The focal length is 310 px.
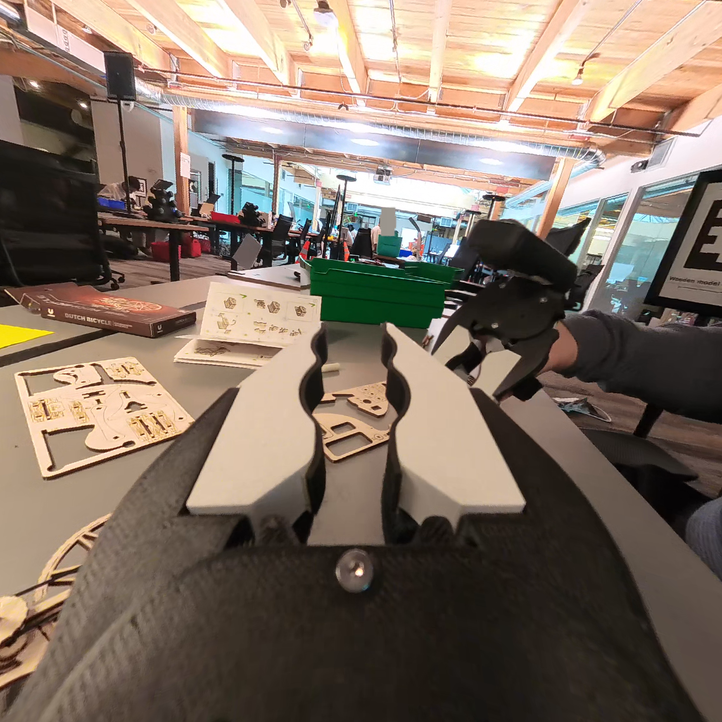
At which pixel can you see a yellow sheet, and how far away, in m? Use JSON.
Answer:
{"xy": [11, 335], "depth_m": 0.349}

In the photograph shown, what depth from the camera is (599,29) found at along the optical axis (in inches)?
135.22

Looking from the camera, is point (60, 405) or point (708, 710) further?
point (60, 405)

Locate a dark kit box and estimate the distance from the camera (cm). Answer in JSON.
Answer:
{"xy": [115, 311], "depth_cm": 41.6}

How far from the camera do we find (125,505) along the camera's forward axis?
6.3 centimetres

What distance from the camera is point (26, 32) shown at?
12.761 ft

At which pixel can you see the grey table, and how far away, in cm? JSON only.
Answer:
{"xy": [107, 497], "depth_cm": 18.2}

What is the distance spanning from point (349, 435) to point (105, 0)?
7456mm

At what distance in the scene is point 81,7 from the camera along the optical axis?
410.6 cm

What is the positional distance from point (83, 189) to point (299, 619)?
2.398 m

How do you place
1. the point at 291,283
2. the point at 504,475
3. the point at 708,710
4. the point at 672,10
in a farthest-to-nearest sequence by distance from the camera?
1. the point at 672,10
2. the point at 291,283
3. the point at 708,710
4. the point at 504,475

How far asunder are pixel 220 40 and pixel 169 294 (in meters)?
6.674

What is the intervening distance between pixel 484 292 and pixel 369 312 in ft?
1.151

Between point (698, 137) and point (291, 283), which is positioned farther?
point (698, 137)

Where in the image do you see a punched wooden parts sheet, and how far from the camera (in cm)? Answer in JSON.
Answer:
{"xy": [349, 429], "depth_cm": 28.6}

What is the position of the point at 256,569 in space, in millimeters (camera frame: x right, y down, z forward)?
(-17, 33, 50)

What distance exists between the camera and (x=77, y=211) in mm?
1679

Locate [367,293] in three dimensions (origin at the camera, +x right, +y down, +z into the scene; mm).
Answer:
(12, -134, 611)

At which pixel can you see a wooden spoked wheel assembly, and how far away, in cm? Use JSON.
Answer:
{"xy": [23, 612], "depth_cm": 10.4}

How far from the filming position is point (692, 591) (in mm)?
188

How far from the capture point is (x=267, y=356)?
39.4cm

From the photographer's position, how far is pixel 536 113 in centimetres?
486.2

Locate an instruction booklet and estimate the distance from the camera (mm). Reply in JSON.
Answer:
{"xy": [259, 318], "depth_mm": 456}
